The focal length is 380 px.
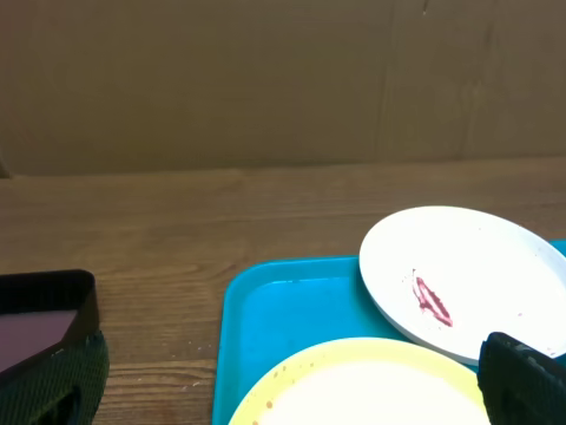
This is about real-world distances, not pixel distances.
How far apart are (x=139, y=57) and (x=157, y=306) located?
358mm

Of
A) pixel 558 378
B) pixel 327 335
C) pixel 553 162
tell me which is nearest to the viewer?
pixel 558 378

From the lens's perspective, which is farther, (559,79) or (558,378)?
(559,79)

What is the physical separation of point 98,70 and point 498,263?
0.56 m

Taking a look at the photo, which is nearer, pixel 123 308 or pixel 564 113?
pixel 123 308

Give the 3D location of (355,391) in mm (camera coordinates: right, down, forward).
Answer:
(50, 122, 259)

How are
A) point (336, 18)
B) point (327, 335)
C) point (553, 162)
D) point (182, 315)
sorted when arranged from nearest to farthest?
point (327, 335)
point (182, 315)
point (336, 18)
point (553, 162)

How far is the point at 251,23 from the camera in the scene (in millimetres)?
506

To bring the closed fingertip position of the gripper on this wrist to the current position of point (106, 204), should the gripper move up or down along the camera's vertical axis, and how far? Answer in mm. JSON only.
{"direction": "up", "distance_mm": 44}

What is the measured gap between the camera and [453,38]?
51.8 centimetres

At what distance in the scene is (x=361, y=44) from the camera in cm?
52.1

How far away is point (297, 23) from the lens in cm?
50.6

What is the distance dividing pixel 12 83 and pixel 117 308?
0.41 meters

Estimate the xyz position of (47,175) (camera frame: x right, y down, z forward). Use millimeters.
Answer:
(-381, -60, 628)

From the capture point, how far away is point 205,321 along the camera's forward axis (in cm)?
33.1

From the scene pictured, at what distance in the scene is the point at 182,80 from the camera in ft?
1.79

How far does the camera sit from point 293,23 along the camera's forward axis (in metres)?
0.51

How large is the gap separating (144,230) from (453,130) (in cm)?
47.5

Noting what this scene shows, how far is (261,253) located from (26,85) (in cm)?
43.3

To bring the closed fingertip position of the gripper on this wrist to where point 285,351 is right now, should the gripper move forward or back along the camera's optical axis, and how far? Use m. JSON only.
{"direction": "forward", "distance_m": 0.199}

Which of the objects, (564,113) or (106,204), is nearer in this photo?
(106,204)

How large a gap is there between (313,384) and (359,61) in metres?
0.43

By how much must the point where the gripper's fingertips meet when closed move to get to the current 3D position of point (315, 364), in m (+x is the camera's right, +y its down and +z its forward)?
(0.021, 0.073, 0.173)

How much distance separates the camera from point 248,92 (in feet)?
1.82

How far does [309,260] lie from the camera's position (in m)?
0.37

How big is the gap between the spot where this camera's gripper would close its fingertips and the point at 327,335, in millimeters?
224

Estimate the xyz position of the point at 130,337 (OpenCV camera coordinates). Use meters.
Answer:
(-0.126, 0.103, 0.319)
